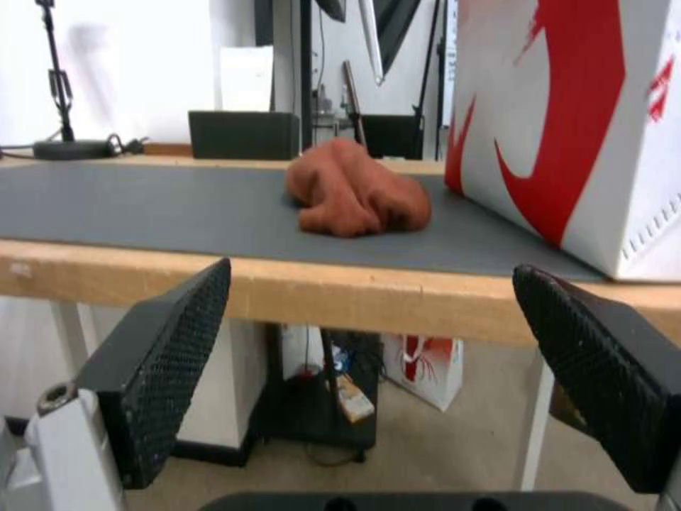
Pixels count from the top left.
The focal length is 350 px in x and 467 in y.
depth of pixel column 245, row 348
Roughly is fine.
Approximately 113 cm

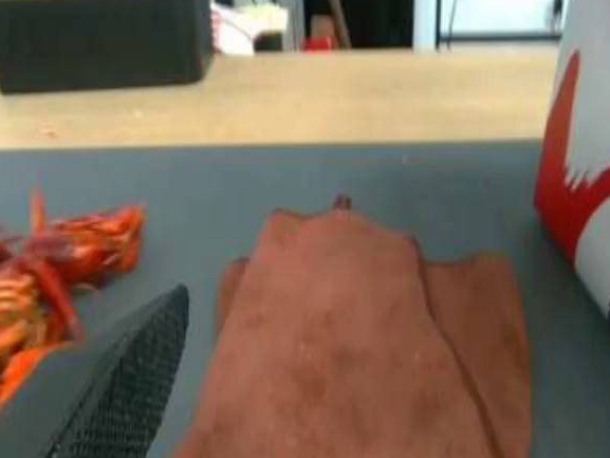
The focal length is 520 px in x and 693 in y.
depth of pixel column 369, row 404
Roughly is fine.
Approximately 21 cm

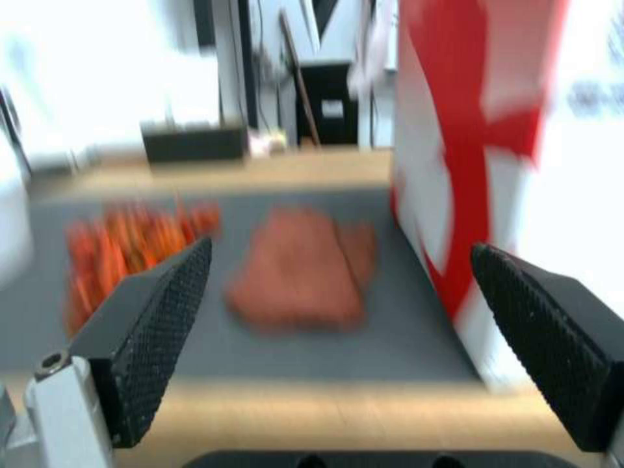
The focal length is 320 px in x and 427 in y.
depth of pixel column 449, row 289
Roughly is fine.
Approximately 29 cm

